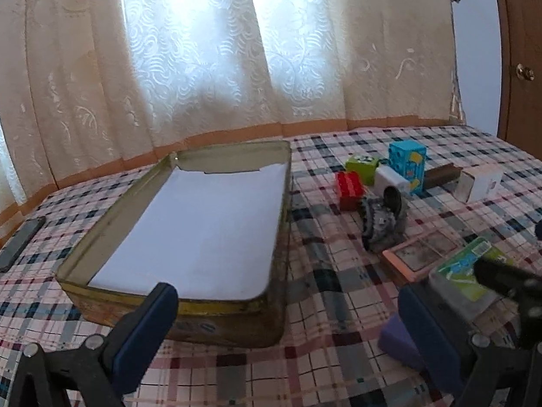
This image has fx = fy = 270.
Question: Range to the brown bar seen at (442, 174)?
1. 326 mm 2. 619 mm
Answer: 1. 326 mm

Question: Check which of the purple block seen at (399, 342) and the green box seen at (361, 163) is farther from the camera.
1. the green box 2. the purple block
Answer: 1. the green box

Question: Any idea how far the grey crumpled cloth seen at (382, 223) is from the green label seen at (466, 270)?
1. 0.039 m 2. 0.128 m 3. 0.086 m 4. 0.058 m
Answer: 3. 0.086 m

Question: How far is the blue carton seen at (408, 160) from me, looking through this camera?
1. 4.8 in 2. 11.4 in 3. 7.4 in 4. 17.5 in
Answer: 2. 11.4 in

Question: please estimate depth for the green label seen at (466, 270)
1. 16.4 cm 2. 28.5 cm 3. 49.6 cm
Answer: 1. 16.4 cm

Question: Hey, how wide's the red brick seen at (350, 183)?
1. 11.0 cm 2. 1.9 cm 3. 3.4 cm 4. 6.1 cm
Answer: 3. 3.4 cm

